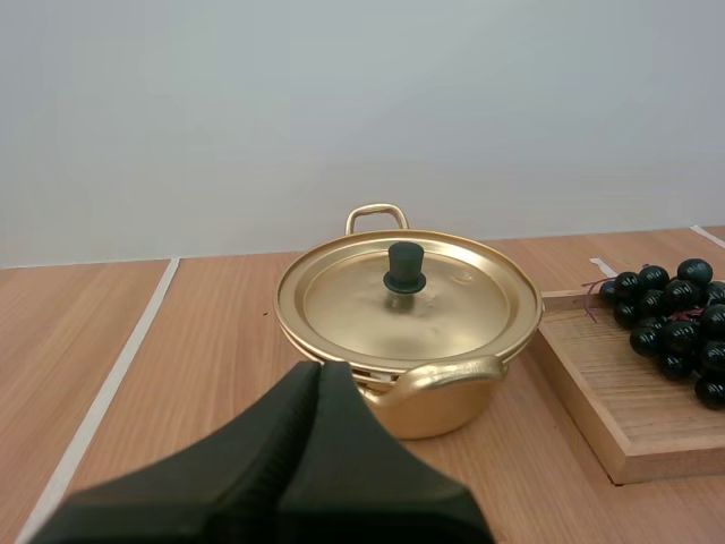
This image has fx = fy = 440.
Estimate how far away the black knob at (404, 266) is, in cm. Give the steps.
True size ~ 3.2 cm
Opposite edges: (404, 241), (404, 292)
Apparent size = 292 - 241 = 51 px
Depth = focal length * true size / apparent size = 440 * 3.2 / 51 = 27.6 cm
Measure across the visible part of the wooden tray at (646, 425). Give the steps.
True size ~ 15.7 cm
Opposite edges: (568, 291), (686, 475)
Apparent size = sqrt((686 - 568)**2 + (475 - 291)**2) = 219 px
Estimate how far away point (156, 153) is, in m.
0.42
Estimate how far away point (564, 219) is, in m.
0.51
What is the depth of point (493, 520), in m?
0.23
